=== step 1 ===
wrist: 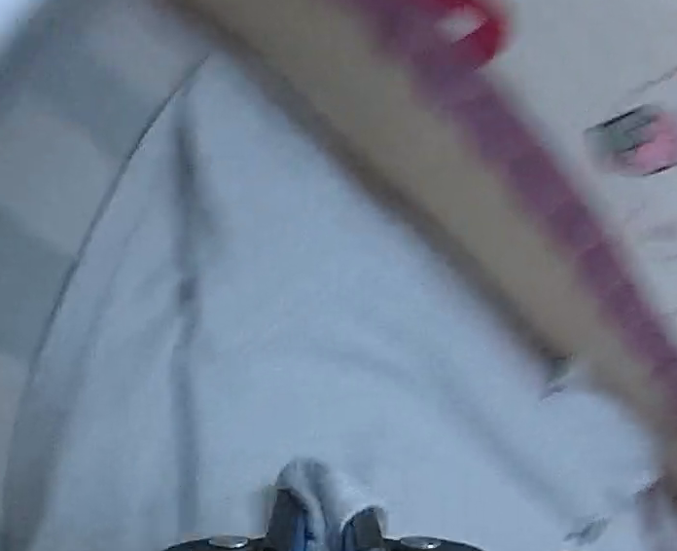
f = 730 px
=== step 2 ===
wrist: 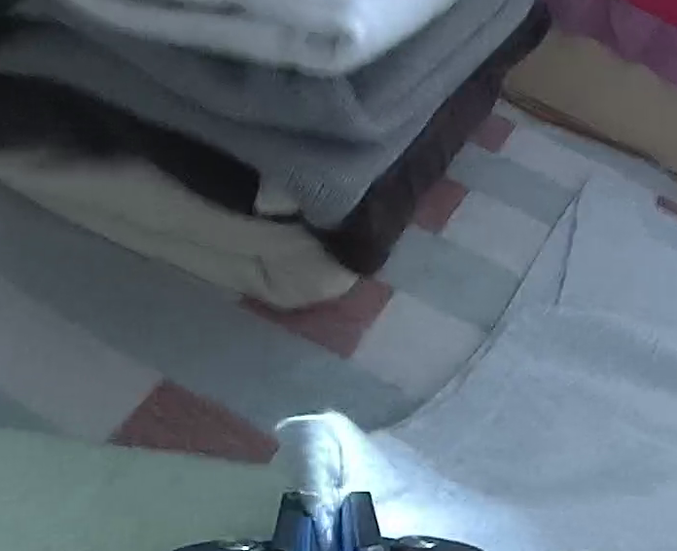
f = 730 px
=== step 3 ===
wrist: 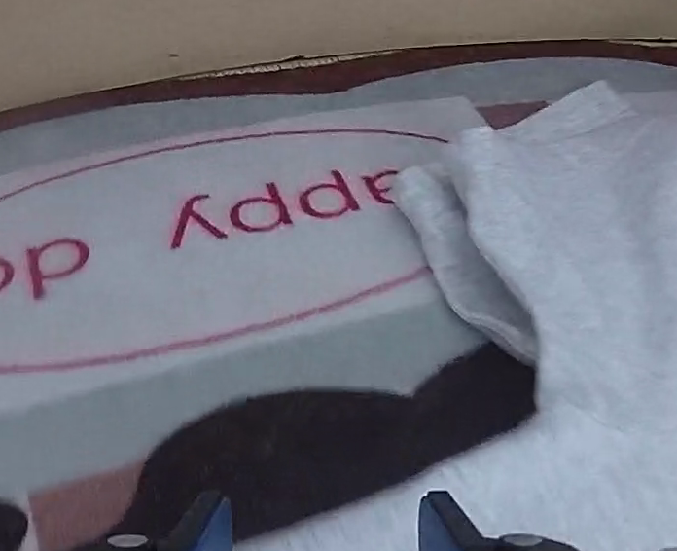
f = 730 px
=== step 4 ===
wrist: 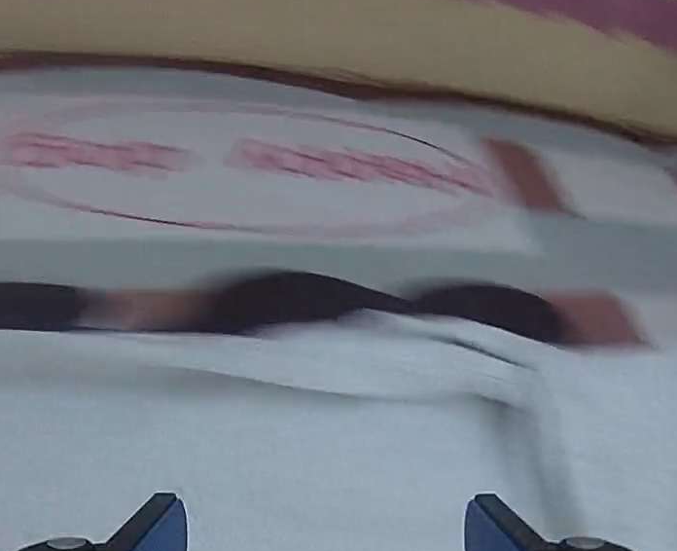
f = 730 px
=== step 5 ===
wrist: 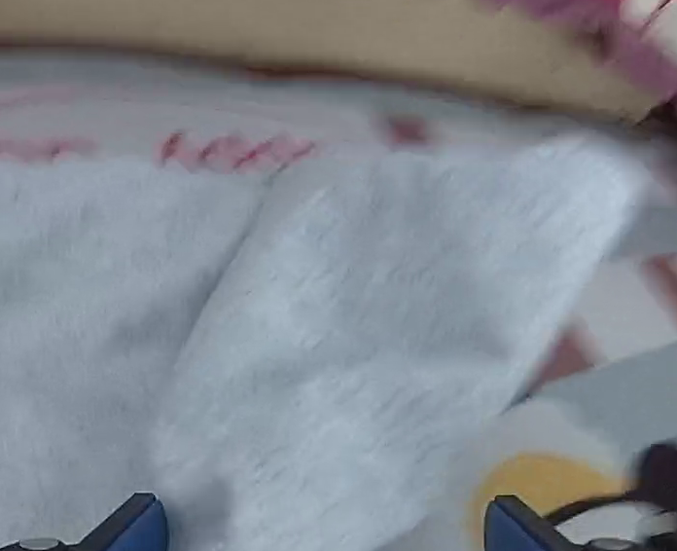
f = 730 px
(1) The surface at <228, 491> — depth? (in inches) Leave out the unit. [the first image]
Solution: 11.9
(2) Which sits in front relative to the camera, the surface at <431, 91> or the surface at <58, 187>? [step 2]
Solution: surface at <431, 91>
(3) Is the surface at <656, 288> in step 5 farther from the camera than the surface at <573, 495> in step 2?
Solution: yes
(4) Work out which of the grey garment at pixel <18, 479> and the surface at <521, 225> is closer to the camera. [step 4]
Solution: grey garment at pixel <18, 479>
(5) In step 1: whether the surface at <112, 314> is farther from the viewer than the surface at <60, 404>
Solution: yes
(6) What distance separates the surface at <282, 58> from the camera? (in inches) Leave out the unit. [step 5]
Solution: 17.4
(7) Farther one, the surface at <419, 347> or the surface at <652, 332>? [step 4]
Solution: surface at <652, 332>
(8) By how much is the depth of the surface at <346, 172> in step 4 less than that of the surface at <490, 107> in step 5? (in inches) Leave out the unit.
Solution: 6.3
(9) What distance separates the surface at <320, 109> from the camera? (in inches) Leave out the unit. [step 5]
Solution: 16.0
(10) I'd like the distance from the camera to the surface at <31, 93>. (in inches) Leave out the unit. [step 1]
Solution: 12.8
